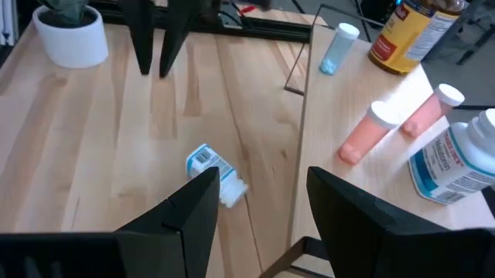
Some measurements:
In this photo, which way should my eyes move to go from the small white-capped bottle seen at (346,31) to the white cap seen at (451,96), right or left?
Answer: Right
For someone facing the lens head-on, which arm, right or left, could reach the bigger white bottle seen at (452,164) without crossing their body?
Answer: Left
In a frame centered on the white cap seen at (451,96) with image x pointing right, is the x coordinate of the small white-capped bottle seen at (346,31) negative or positive?
Answer: Negative
Scanning the photo bottom row first and moving up, which gets encountered later, the small white-capped bottle seen at (346,31) or the white cap seen at (451,96)?
Answer: The small white-capped bottle
